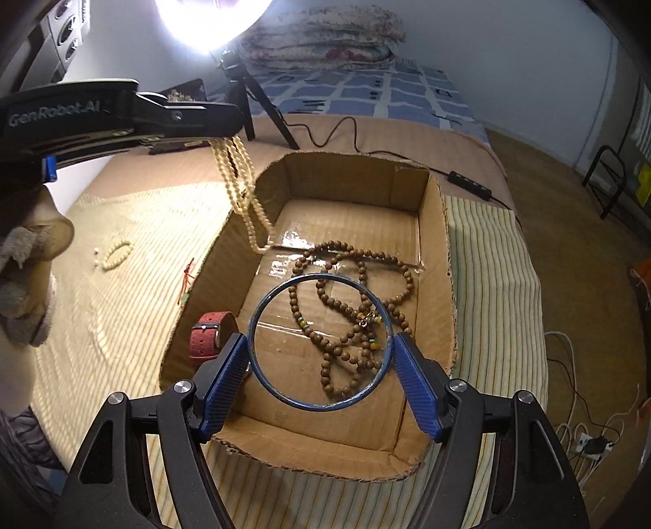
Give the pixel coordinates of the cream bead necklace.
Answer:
[244, 195]

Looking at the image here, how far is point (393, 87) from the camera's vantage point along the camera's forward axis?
62.5cm

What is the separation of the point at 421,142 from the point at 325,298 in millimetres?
345

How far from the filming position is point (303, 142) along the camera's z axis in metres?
0.391

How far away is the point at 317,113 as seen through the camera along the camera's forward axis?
1.617 ft

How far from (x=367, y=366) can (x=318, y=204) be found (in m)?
0.186

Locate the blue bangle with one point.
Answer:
(261, 309)

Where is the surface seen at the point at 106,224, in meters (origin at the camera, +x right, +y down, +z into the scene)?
(-0.391, -0.084, 0.329)

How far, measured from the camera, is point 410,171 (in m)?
0.227

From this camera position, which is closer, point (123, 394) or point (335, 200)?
point (123, 394)

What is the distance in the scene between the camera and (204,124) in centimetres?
8.9

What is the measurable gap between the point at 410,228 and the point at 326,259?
9.7 cm

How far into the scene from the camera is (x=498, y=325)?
7.47 inches

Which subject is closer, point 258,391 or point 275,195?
point 258,391

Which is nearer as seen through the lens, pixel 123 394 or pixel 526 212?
pixel 123 394

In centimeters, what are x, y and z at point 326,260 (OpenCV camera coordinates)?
(0.6, -0.9, 23.7)

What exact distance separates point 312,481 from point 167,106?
0.234 metres

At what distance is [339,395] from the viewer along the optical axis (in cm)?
16.8

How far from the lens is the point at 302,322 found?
0.202m

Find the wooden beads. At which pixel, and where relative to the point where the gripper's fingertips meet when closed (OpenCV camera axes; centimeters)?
(350, 309), offset (2.4, -0.4, 7.3)

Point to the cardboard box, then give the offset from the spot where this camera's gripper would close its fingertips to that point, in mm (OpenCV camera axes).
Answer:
(442, 261), offset (90, -43, 43)
